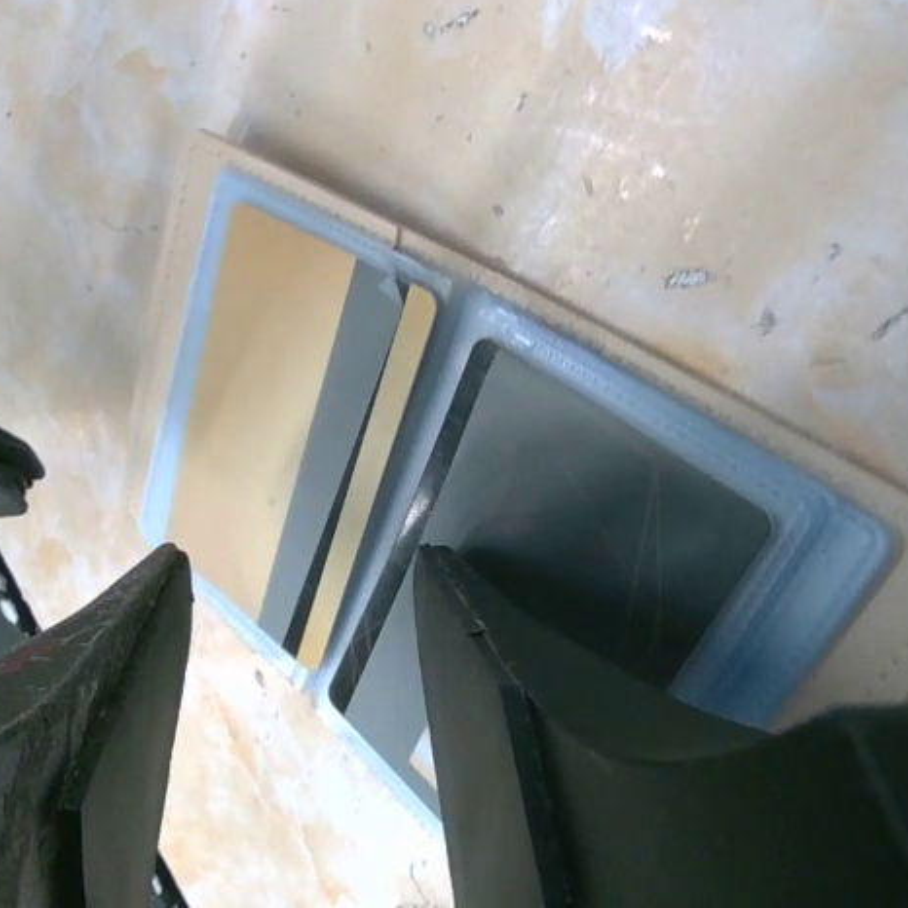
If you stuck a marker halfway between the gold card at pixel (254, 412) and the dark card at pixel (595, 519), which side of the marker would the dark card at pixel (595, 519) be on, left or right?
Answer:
right
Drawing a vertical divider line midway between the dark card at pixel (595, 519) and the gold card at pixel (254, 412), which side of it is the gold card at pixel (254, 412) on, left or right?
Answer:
left
